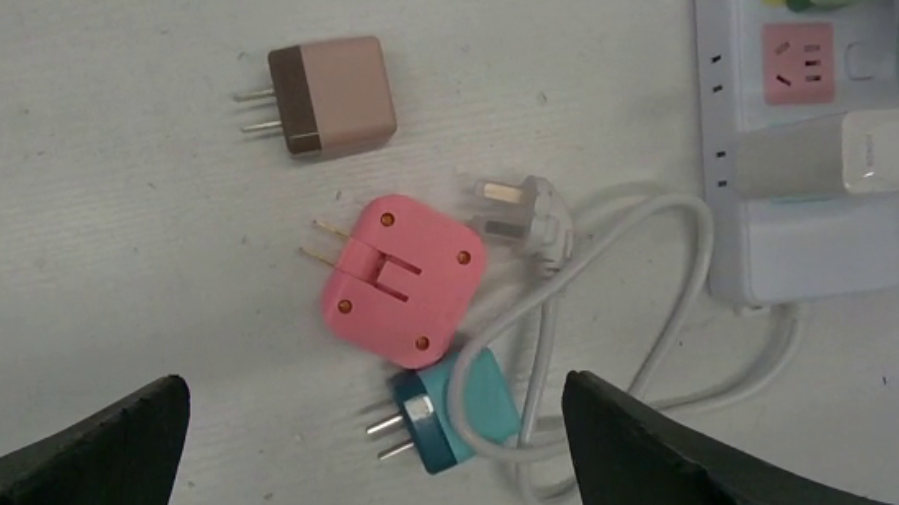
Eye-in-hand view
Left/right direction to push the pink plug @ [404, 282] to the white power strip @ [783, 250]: right.
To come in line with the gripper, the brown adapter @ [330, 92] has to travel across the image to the right.
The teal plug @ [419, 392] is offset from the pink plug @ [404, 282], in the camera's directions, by 0.6 cm right, 4.6 cm down and 0.0 cm forward.
